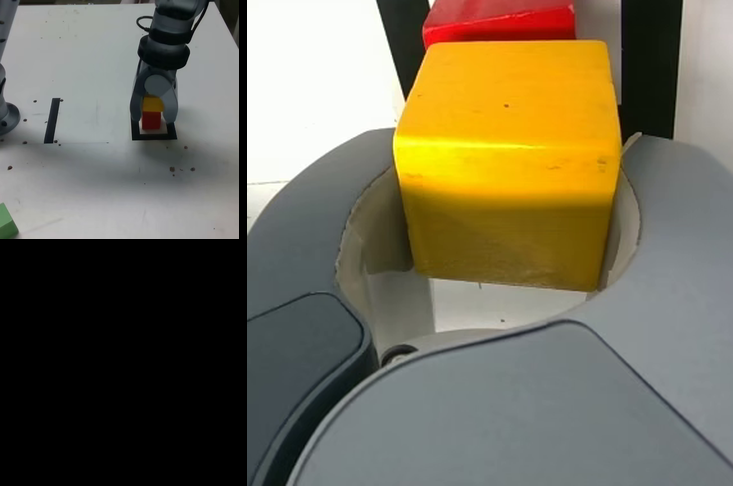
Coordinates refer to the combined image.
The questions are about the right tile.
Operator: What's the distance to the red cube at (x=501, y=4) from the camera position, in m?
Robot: Approx. 0.135 m.
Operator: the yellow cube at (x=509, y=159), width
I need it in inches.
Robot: Approx. 1.6 in.
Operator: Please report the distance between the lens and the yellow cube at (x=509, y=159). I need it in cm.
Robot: Approx. 9.0 cm.
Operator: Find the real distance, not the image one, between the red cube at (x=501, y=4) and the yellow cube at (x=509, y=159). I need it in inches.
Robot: Approx. 2.5 in.
